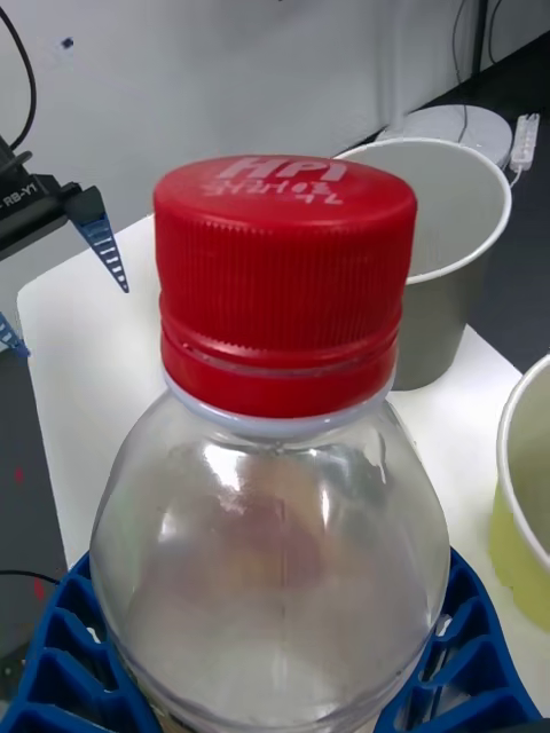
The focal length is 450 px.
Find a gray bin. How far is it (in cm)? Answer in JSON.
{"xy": [461, 204], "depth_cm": 48.5}
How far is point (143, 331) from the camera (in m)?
0.76
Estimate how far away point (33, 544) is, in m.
1.41
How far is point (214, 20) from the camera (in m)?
1.49
